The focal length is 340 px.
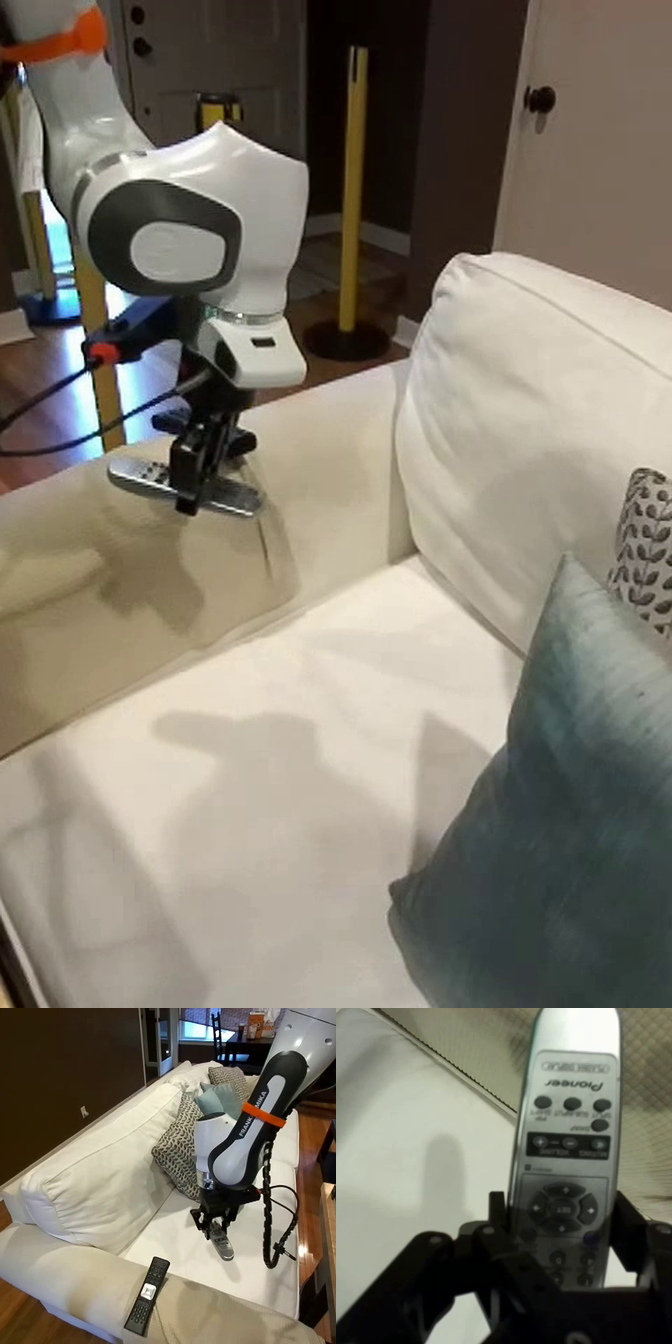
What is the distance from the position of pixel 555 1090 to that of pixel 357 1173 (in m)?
0.341

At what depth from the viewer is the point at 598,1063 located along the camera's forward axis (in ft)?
0.466

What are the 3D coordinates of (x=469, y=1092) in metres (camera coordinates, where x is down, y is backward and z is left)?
(-0.102, -0.416, 0.043)

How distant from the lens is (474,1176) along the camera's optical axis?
0.429 meters

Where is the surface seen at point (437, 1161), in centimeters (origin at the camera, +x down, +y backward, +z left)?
(-1.8, -42.1, 8.2)

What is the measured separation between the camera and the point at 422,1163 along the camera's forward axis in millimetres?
420

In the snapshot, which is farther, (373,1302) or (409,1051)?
(409,1051)

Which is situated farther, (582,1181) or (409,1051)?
(409,1051)

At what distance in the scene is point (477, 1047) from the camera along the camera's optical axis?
13.34 inches

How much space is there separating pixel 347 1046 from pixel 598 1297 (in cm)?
41.6

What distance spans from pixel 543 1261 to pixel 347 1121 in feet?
1.144

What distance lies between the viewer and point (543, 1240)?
14.3 cm

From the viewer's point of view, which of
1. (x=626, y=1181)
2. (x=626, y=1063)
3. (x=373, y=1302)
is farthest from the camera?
(x=626, y=1181)

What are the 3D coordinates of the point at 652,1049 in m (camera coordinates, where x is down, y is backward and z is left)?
(-0.088, -0.244, -0.103)

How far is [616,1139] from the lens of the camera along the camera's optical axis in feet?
0.466

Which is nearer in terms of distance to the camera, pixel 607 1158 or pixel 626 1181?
pixel 607 1158

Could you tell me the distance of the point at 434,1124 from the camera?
16.37 inches

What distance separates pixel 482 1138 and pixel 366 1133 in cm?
14.2

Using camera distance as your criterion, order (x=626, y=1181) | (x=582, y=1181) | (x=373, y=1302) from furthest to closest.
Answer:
(x=626, y=1181), (x=582, y=1181), (x=373, y=1302)

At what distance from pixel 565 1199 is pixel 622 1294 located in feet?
0.169

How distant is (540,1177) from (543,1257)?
0.034 metres

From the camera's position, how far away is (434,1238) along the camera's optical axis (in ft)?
0.377

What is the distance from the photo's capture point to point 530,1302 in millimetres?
82
